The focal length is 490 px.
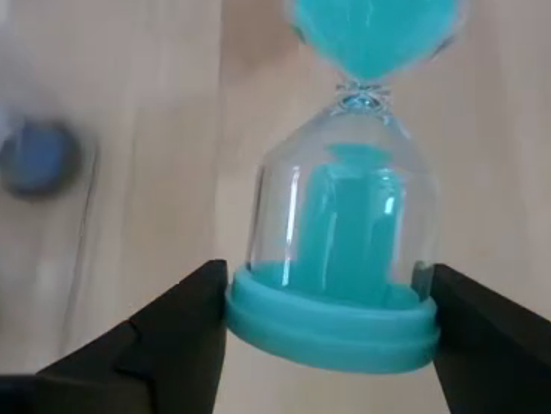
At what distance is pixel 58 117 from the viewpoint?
0.268 metres

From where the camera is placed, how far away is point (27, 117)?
0.894ft

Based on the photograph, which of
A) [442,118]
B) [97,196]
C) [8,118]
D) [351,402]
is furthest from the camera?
[8,118]

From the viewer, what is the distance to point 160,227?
0.238 metres

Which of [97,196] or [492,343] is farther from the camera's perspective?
[97,196]

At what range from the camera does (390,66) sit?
0.091 metres

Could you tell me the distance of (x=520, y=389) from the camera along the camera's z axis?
2.68 inches

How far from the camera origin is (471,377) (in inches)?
3.23

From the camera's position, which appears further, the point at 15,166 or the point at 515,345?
the point at 15,166

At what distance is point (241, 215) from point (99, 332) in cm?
8.7

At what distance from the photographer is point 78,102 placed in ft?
0.882

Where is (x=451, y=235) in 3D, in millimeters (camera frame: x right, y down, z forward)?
(77, 12, 211)

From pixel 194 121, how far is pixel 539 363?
8.39 inches

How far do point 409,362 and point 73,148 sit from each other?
0.229 meters

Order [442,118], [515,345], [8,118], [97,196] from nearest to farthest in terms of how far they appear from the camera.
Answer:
[515,345] < [442,118] < [97,196] < [8,118]

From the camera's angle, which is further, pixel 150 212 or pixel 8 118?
pixel 8 118

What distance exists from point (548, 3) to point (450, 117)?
77 millimetres

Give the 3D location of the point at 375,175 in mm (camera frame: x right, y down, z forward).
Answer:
(18, -6, 85)

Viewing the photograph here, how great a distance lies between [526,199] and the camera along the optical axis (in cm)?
20.9

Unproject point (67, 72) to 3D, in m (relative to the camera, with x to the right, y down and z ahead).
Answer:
(-0.119, -0.077, 0.276)

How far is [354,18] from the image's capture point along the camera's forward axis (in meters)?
0.087

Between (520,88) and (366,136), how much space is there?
0.562ft

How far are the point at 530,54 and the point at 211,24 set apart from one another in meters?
0.165
